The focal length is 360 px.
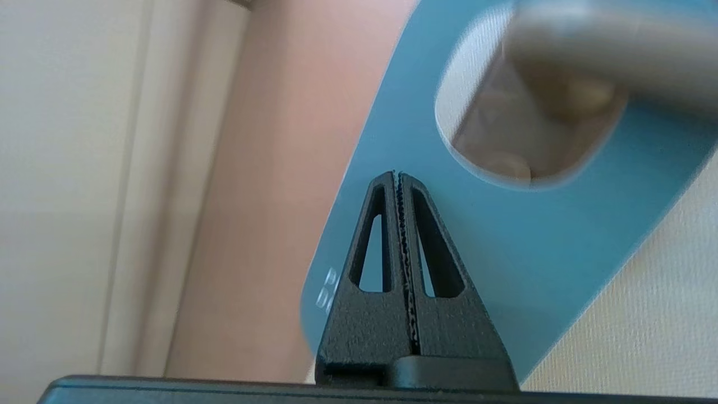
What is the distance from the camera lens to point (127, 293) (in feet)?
1.13

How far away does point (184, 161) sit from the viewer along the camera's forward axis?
309 mm

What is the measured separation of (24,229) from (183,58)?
169mm

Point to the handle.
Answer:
[606, 50]

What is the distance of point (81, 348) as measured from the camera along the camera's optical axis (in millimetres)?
353

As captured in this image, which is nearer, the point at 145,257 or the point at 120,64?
the point at 120,64

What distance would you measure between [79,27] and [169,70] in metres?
0.05

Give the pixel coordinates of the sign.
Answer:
(505, 235)

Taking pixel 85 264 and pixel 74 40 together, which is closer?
pixel 74 40

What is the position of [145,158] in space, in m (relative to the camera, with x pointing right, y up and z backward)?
(-0.167, 0.035, -0.279)

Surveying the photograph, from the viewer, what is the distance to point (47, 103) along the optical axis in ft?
0.73

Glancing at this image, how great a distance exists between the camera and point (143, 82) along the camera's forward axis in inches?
9.72

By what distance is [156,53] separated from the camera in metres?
0.24

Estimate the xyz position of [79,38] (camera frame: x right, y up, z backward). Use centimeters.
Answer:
(-16.8, 9.9, -21.4)

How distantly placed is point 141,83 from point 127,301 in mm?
220

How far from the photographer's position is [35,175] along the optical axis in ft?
0.80

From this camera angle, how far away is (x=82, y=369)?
1.215 ft

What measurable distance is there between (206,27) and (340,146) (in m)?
0.13
